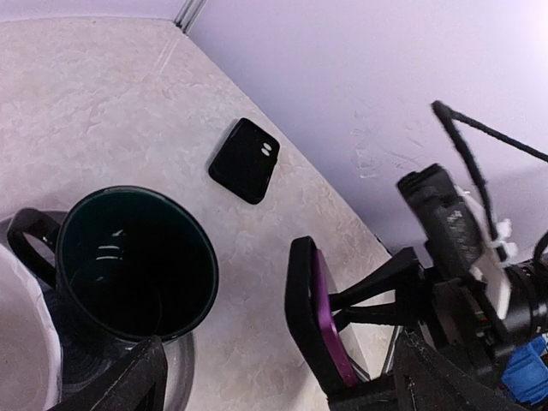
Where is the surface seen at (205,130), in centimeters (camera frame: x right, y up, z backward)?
(-9.4, 10.2, -39.2)

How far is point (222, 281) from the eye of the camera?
274 millimetres

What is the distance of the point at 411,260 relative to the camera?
19.1 cm

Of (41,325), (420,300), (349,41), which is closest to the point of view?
(41,325)

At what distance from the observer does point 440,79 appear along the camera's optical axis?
428 millimetres

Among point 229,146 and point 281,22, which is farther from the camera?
point 281,22

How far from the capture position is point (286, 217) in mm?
390

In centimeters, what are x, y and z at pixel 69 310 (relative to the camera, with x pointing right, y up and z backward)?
(-10.2, -5.2, -12.0)

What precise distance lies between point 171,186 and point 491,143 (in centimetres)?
50.6

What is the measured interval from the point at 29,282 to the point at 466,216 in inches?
6.80

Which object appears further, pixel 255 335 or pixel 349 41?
pixel 349 41

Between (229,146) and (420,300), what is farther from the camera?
(229,146)

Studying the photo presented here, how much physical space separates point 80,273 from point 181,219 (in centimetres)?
9.1

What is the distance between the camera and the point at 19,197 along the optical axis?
0.188 metres

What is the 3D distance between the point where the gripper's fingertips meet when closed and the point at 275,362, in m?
0.186

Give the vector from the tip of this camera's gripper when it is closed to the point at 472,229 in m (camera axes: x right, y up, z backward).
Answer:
(0.087, 0.040, -0.021)

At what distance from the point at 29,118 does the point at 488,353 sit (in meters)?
0.408

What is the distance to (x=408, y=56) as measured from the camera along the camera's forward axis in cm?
43.9

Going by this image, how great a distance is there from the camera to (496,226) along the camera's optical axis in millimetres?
109

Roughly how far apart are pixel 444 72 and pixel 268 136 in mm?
321

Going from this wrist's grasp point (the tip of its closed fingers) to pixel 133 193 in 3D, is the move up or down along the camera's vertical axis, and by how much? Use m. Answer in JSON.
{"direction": "up", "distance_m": 0.058}

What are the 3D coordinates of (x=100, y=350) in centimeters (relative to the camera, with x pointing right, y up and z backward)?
(-10.6, -8.8, -14.8)

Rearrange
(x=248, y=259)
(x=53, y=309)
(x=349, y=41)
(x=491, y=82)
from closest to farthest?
(x=53, y=309) < (x=248, y=259) < (x=491, y=82) < (x=349, y=41)

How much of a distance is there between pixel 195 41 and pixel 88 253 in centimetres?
61.8

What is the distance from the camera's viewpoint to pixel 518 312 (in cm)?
13.3

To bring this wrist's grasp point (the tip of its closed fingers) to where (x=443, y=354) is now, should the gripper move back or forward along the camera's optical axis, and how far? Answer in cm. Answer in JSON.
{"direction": "forward", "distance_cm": 2.7}

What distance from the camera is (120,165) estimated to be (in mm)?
275
